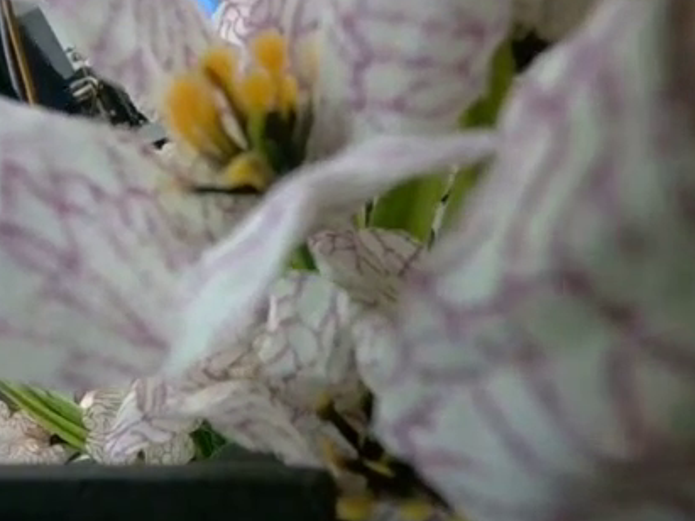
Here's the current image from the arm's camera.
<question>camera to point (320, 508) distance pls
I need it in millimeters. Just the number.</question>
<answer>36</answer>
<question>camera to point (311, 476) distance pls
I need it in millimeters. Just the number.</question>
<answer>36</answer>
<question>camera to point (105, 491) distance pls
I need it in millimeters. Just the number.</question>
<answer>35</answer>
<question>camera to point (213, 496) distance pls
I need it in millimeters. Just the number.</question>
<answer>35</answer>
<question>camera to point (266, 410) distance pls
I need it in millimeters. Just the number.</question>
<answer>79</answer>
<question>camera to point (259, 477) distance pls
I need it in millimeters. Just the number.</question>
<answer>35</answer>
